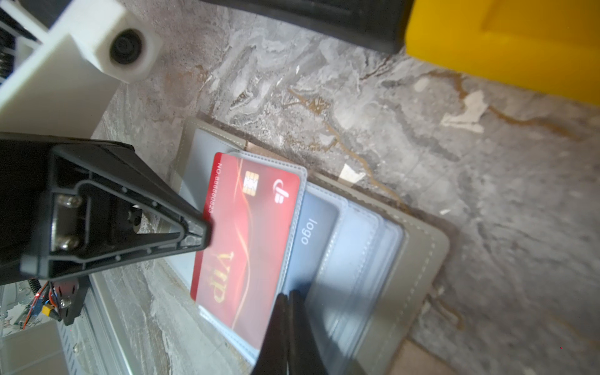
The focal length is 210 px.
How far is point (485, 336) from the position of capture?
6.9cm

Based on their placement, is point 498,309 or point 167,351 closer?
point 498,309

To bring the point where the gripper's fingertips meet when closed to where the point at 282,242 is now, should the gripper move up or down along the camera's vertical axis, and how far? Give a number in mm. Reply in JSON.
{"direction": "up", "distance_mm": 25}

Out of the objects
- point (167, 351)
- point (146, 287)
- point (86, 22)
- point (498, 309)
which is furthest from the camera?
point (146, 287)

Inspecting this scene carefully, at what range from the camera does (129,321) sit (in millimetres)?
193

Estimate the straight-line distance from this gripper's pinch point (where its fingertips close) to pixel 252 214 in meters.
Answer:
0.041

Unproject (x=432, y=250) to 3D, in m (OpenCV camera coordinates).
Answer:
(0.053, 0.022, 0.075)

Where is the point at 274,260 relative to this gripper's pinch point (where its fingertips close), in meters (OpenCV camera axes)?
(-0.005, -0.016, 0.006)

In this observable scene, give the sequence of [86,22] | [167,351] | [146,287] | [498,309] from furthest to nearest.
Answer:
[146,287] > [167,351] > [86,22] > [498,309]

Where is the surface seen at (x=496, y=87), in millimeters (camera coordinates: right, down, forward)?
(70, -30, 70)

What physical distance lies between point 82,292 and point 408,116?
35.9 centimetres

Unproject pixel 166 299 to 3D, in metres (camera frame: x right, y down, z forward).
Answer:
(-0.093, 0.084, 0.164)

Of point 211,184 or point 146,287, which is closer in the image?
point 211,184

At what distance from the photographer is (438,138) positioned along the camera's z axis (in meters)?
0.078

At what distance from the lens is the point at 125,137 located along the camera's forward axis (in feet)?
0.699

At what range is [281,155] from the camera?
11.4 centimetres

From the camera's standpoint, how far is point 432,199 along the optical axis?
78 mm

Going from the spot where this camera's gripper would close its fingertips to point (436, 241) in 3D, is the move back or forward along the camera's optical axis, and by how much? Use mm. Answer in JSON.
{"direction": "back", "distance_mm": 19}

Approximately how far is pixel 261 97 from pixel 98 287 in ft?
0.896

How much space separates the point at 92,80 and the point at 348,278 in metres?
0.164

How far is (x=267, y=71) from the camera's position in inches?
4.76

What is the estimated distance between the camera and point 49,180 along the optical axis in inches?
3.82

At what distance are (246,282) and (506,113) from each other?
123 millimetres

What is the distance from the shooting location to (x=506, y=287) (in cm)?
6.7

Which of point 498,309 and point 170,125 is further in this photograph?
point 170,125

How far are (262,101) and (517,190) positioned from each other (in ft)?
0.373

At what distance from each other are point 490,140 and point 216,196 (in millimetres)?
120
